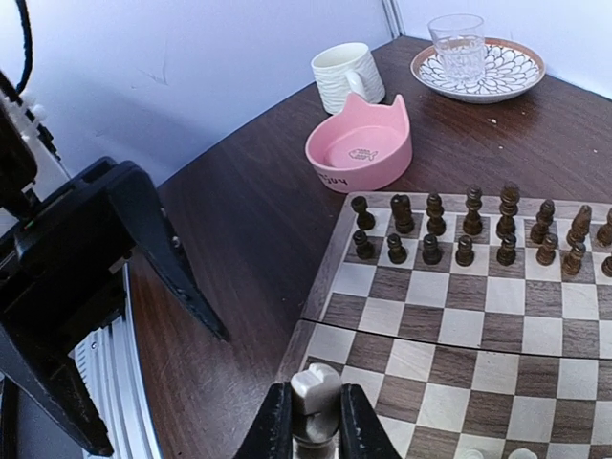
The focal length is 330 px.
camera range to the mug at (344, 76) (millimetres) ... 421
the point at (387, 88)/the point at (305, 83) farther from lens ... point at (305, 83)
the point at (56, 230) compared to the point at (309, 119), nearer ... point at (56, 230)
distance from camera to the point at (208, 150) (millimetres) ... 571
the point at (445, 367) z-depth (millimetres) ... 193
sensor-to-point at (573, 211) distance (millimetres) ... 220
